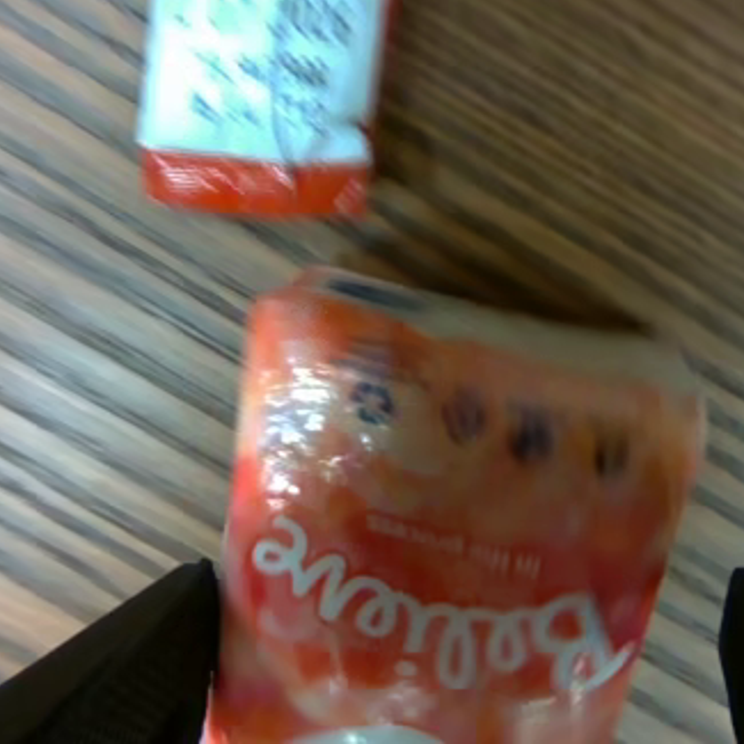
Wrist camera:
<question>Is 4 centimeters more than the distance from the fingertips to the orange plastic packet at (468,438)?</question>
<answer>Yes.</answer>
